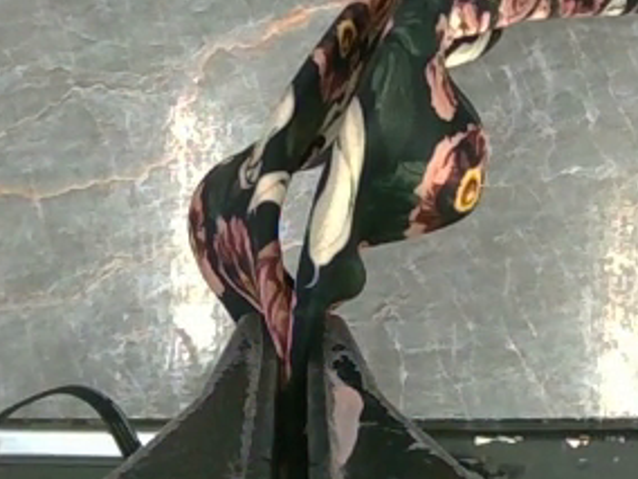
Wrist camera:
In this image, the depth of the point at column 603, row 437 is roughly 38.0 cm.
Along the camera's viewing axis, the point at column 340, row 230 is 14.4 cm out.
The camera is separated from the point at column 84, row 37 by 36.8 cm.
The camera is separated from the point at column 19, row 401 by 38.0 cm.
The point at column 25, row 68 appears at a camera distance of 36.9 cm.
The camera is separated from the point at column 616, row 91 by 36.8 cm.
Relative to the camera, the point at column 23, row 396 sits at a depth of 38.0 cm.
